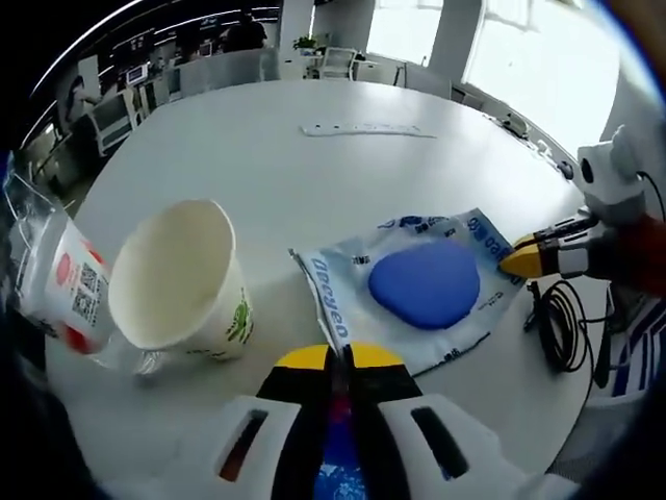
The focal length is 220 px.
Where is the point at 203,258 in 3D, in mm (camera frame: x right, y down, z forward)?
(-76, 6, 106)

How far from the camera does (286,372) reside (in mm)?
82

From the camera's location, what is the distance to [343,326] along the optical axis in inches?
5.14

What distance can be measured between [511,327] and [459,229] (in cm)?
11.5

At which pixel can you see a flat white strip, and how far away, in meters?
(366, 129), 0.361 meters

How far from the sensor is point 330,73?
7.642ft

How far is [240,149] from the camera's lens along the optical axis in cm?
27.4

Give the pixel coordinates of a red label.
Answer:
(65, 264)

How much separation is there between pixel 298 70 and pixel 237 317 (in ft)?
10.388

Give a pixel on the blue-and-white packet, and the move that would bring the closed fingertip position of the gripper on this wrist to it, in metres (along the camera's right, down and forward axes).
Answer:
(416, 293), offset (0.060, -0.017, 0.030)

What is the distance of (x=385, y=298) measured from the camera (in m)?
0.150

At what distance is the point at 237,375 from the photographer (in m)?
0.113

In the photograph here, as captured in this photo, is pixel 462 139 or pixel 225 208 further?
pixel 462 139

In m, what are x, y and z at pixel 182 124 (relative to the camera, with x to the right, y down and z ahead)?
(-0.356, -0.280, 0.343)

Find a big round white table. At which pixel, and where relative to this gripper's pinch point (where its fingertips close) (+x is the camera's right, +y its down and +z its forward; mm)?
(260,156), offset (-104, -173, 140)

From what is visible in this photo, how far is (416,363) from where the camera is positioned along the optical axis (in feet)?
0.421

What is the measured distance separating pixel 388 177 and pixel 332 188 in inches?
3.18

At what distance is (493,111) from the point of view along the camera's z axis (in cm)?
161.8

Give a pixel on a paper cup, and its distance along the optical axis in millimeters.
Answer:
(181,286), 108 millimeters

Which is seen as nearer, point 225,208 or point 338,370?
point 338,370

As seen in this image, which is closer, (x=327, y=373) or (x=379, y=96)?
(x=327, y=373)

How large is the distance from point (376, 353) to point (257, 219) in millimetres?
157
